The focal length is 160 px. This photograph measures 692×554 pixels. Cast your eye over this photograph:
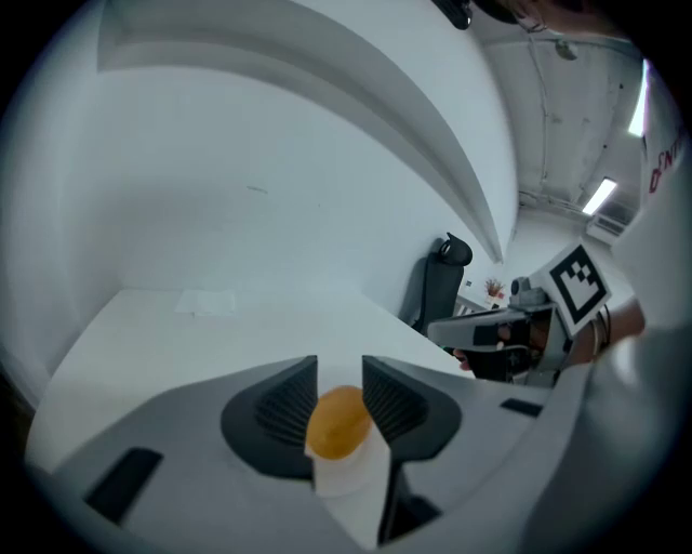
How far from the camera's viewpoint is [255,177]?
1.090ft

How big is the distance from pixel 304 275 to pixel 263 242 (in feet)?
0.529

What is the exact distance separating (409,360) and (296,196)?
50.3cm

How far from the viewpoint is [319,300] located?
511 millimetres

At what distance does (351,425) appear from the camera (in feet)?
0.460

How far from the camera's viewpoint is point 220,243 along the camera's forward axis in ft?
1.118

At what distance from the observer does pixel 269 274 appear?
44.1 centimetres

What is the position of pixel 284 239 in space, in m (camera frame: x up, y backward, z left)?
(0.105, -0.432, 0.169)

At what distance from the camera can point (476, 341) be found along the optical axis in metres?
0.127

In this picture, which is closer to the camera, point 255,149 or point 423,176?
point 255,149

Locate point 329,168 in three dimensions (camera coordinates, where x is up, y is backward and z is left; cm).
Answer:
(31.8, -42.2, 4.8)

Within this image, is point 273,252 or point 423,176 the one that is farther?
point 423,176

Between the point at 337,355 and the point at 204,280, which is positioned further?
the point at 204,280

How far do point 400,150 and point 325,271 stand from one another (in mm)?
558

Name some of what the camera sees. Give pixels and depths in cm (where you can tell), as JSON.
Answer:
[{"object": "food", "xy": [337, 423], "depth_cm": 13.7}, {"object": "plate", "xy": [351, 471]}]

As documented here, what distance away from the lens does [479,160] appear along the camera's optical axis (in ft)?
2.044

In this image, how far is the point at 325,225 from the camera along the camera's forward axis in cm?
48.6

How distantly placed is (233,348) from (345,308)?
33.3cm
